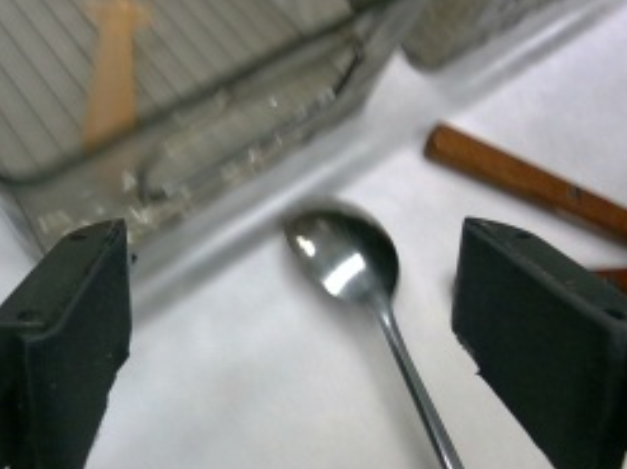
How far off is the pale wooden utensil seen at <110, 57> from whoever took this picture? Tell me briefly. Answer: 217 millimeters or so.
How far off is the spot at <112, 239> from whoever took this picture? Tell me briefly. Answer: 89 millimeters or so.
How far off is the metal spoon seen at <346, 257> from whoever took this picture? Tell me briefly. Answer: 201 millimeters or so.
How far off is the spot at <574, 64> from whoever took this picture? Tell me briefly. Answer: 285 millimeters or so.
